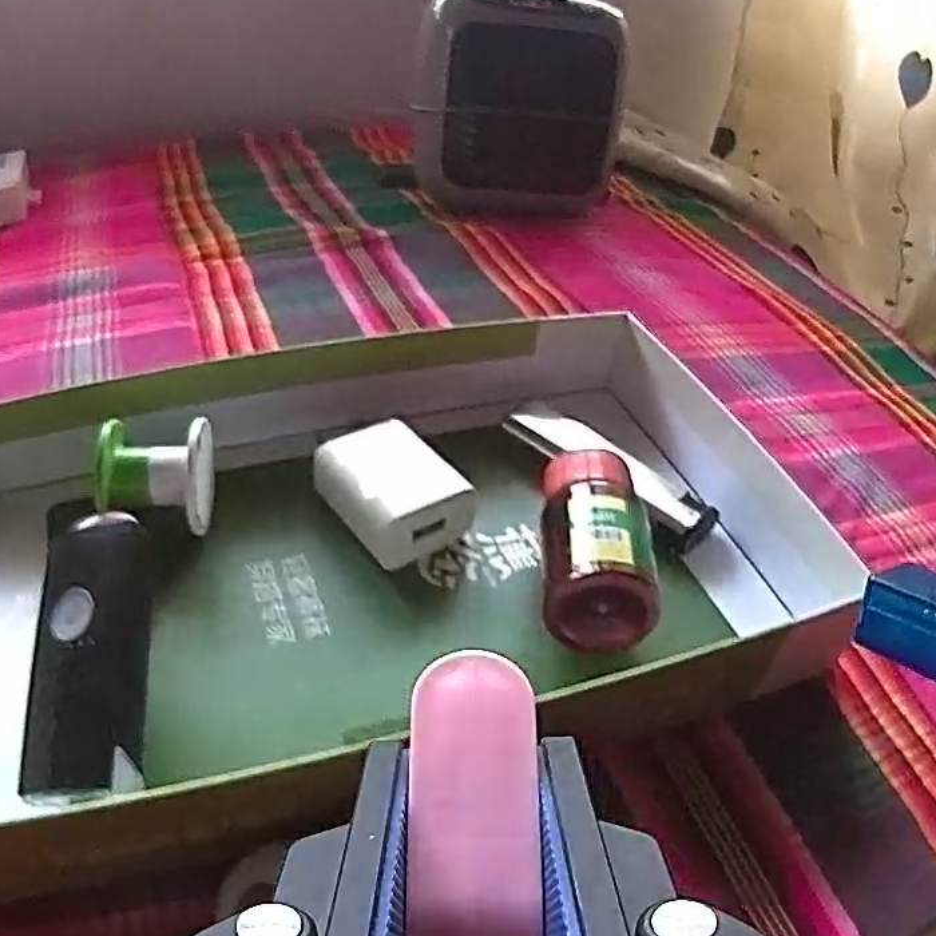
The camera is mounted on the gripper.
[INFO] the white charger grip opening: 4.5 centimetres
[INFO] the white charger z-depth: 23.1 centimetres
